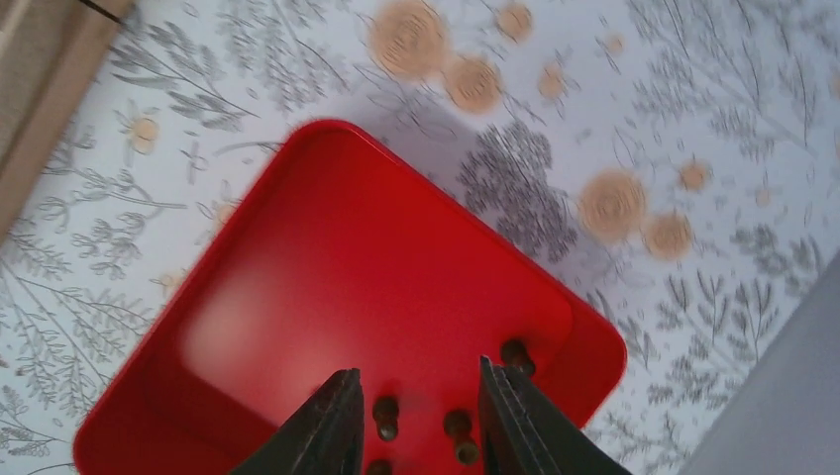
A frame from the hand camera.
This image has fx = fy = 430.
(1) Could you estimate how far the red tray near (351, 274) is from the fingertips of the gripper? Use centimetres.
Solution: roughly 14.0 cm
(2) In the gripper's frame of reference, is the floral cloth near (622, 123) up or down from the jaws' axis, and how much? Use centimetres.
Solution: up: 3.0 cm
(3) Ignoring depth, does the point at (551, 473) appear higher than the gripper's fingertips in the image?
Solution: no
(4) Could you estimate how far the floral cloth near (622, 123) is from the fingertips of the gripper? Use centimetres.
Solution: roughly 20.6 cm
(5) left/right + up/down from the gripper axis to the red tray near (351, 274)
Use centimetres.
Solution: left: 4.3 cm, down: 4.3 cm
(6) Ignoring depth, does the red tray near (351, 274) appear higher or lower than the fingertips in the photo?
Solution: higher
